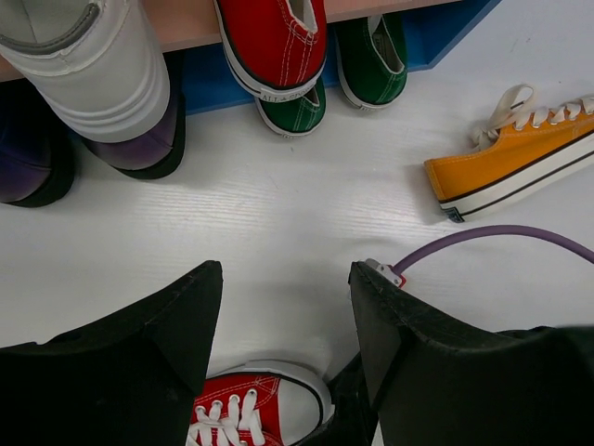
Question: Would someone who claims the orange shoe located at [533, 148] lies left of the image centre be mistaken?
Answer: Yes.

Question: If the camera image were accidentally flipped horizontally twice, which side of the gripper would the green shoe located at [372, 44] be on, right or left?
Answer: Right.

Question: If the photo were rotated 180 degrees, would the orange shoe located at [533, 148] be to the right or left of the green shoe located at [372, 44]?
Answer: Left.

